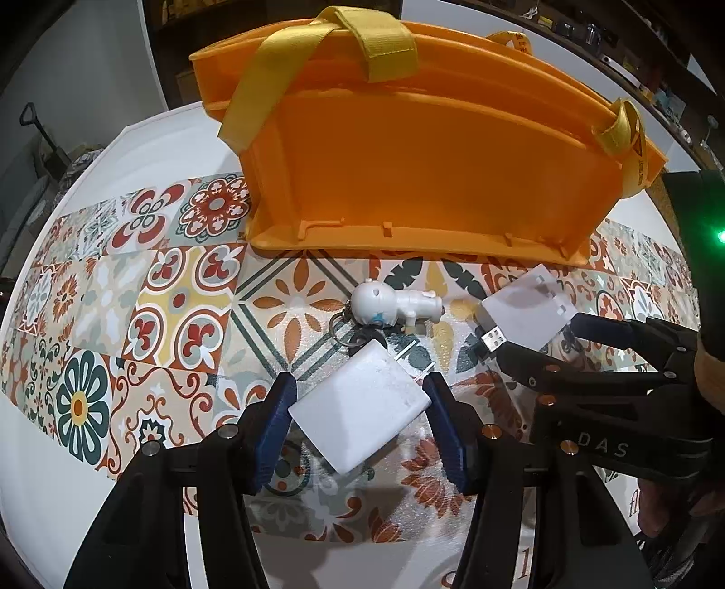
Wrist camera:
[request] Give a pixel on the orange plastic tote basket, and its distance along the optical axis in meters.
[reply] (408, 172), 0.139 m
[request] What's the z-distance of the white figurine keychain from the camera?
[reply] 0.152 m
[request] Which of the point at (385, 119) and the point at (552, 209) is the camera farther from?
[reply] The point at (552, 209)
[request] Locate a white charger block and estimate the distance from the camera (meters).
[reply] (358, 408), 0.099 m
